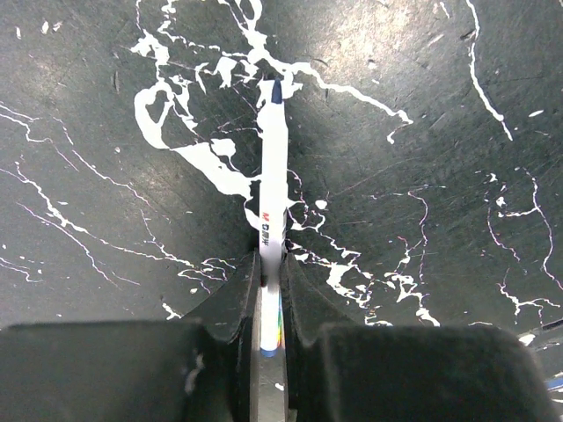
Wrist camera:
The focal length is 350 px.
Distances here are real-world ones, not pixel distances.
The vector from the spot at (92, 15) to the spot at (442, 146) has a length of 12 cm.
In this photo, of the spot at (153, 301) and the spot at (442, 146), the more distant one is the spot at (153, 301).
The spot at (18, 280) and the spot at (385, 181) are 16 cm apart.
Weighing the spot at (385, 181) against the spot at (481, 69) for camera distance, the nearer is the spot at (481, 69).
The depth at the spot at (18, 280) is 15 cm.
